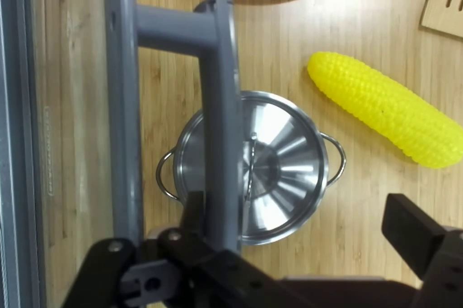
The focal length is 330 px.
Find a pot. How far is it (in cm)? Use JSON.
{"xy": [286, 185], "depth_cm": 25.9}
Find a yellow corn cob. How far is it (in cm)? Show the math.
Location: (432, 140)
Endpoints: (312, 56), (461, 159)
Span in pixels = √((461 - 312)² + (159 - 56)²) = 181 px
Physical span ≈ 15.2 cm
Distance from the camera = focal length · physical span / span in pixels = 330 · 15.2 / 181 = 27.7 cm
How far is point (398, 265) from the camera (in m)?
0.325
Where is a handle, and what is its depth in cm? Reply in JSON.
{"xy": [342, 167], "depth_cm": 31.6}
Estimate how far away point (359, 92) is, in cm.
28.1
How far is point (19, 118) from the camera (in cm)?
24.1
